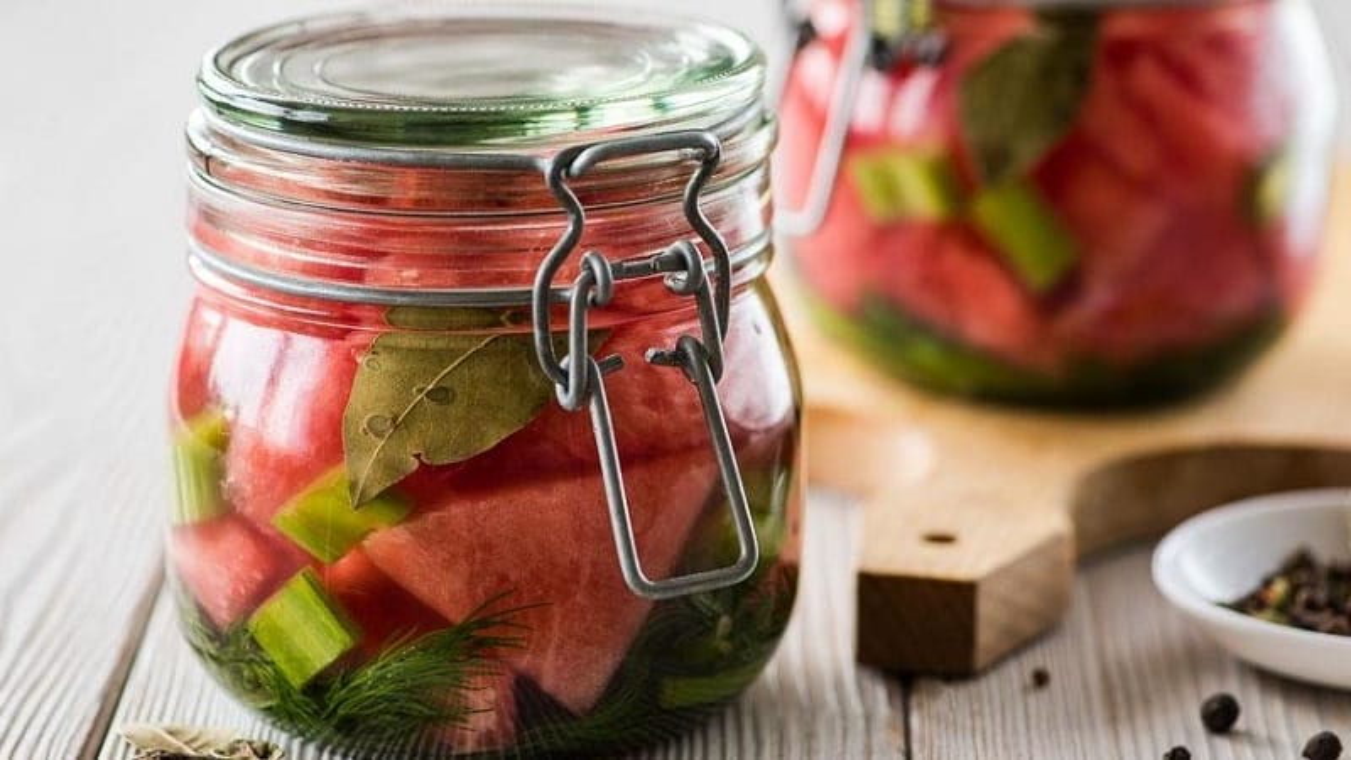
Please estimate the real-world length of the metal wire clamp at (683, 357), taking its longest visible dimension.
Answer:
Approximately 2.9 in.
If you measured straight from the bay leaf at (438, 394) to the green celery stalk at (335, 517) with a ruler, what would you get?
Answer:
Approximately 1.1 in.
0.6 in wide hole, the bay leaf at (438, 394) pass or not
Write 1 for yes and 0 for no.
Answer:
0
Width of the metal wire clamp at (683, 357) please.
Answer:
Approximately 1.2 in.
Do you know how wide the watermelon slice at (547, 561) is?
Answer:
Approximately 1.5 in.
From the image, estimate how long the green celery stalk at (335, 517) really is.
Answer:
Approximately 0.9 in.
Looking at the picture, what's the actual width of the green celery stalk at (335, 517)?
Answer:
Approximately 0.5 in.
I'm wondering how far the watermelon slice at (547, 561) is from the metal wire clamp at (683, 357).
Answer:
Approximately 1.6 in.
